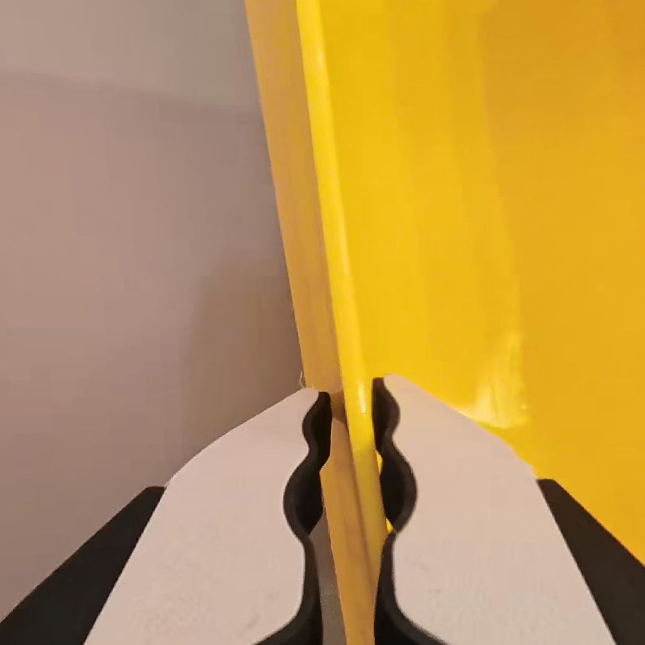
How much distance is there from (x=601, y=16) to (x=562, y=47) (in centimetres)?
2.4

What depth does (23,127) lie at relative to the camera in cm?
31.3

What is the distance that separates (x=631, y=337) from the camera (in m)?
0.229

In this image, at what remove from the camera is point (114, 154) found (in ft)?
1.058

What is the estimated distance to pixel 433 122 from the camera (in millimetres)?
222

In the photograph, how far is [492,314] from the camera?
8.48 inches

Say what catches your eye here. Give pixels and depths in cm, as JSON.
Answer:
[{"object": "yellow box", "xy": [585, 234], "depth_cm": 23.1}]

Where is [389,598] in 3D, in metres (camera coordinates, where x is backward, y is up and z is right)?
(-0.067, -0.036, 0.009)

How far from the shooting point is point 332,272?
122 mm

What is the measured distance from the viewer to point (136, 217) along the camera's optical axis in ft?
1.021

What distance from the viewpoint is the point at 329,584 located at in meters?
0.253

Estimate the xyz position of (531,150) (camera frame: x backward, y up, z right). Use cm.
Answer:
(-23.1, 6.3, 8.3)
